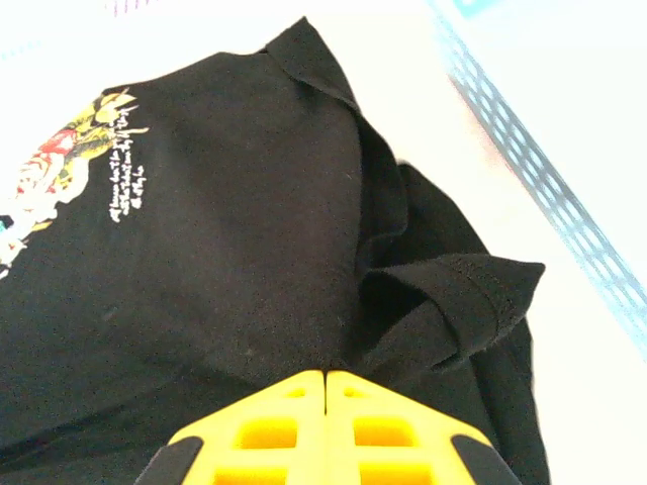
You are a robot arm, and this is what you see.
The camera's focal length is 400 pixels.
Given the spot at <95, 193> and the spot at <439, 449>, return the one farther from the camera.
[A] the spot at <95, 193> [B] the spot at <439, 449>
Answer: [A]
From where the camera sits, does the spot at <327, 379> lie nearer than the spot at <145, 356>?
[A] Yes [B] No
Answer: [A]
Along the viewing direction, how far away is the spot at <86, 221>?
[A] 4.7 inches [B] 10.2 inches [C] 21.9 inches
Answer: [B]
